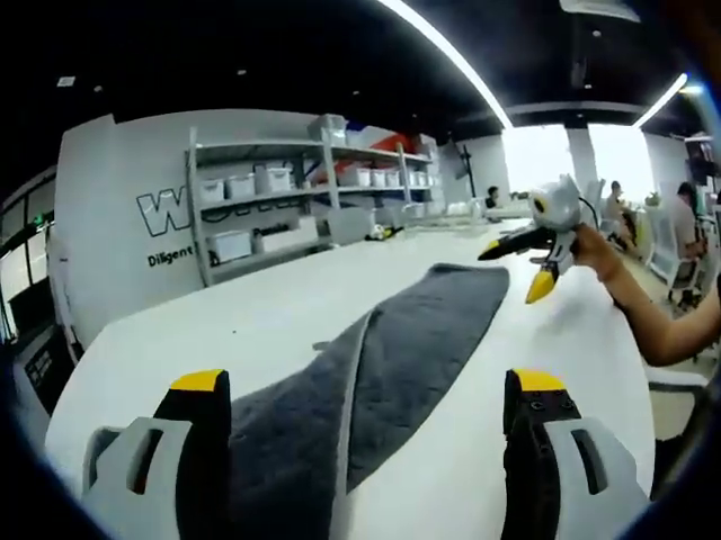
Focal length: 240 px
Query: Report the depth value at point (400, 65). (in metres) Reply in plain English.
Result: 2.31m from the camera.
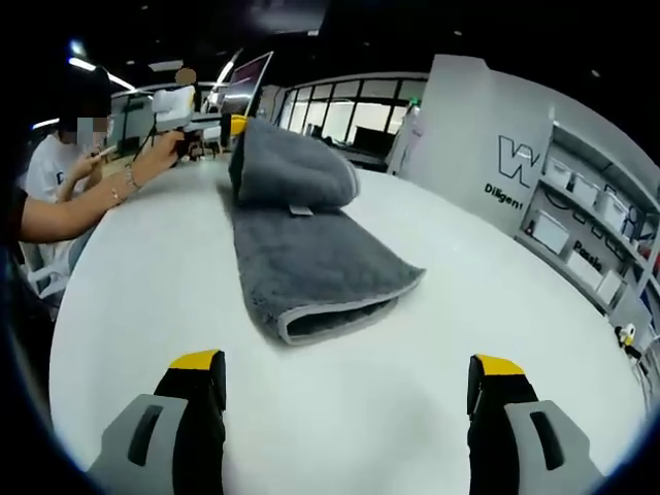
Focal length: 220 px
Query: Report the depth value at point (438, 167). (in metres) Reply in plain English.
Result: 2.38m from the camera.
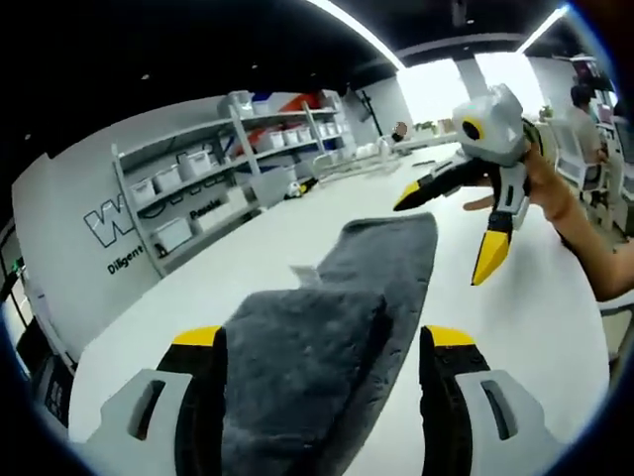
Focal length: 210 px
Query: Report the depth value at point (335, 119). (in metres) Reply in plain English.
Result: 4.56m from the camera.
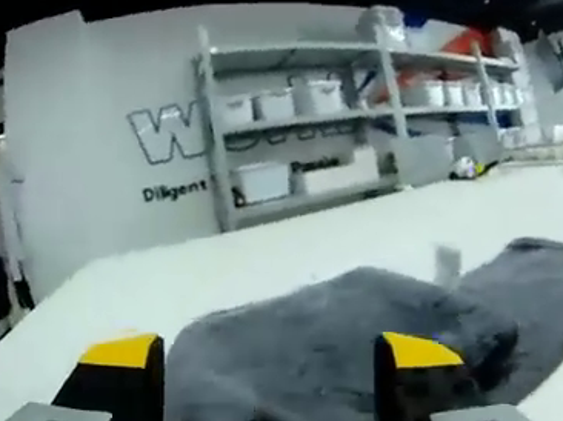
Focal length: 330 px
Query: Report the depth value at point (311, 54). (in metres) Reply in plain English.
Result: 2.48m from the camera.
